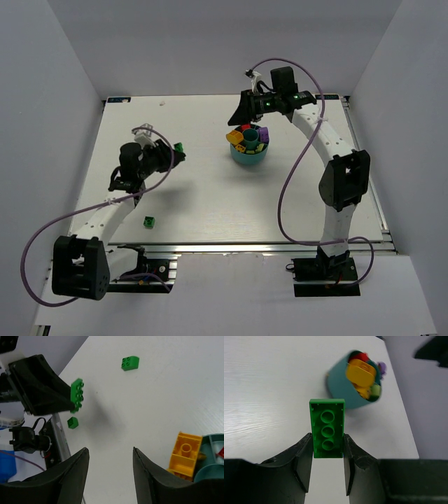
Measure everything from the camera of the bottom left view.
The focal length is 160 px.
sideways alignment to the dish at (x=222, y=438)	0.172 m to the right
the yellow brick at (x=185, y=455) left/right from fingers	0.100 m to the right
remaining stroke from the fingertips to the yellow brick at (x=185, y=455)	0.031 m
